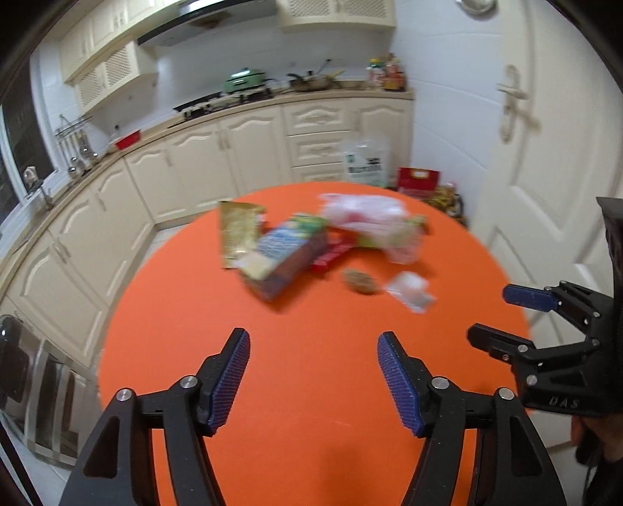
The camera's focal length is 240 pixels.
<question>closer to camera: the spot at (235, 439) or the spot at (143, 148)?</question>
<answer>the spot at (235, 439)</answer>
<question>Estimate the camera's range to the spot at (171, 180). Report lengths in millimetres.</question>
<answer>1483 millimeters</answer>
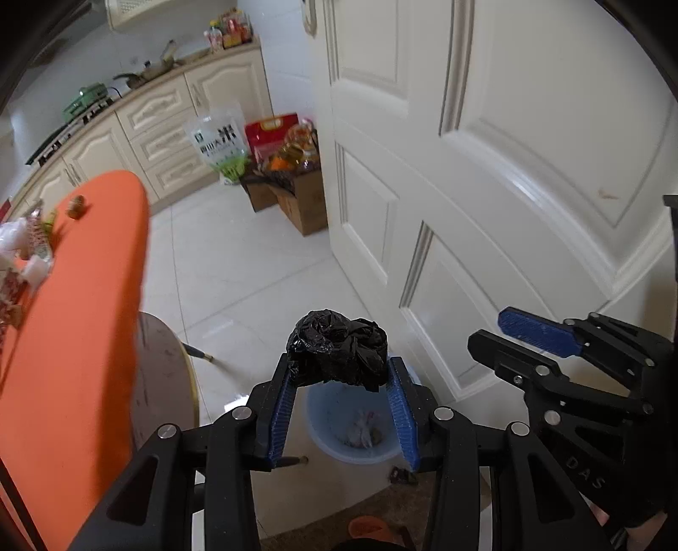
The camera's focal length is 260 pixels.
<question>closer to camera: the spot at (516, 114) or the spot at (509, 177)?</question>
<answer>the spot at (516, 114)</answer>
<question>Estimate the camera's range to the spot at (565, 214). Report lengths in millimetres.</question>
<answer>152 millimeters</answer>
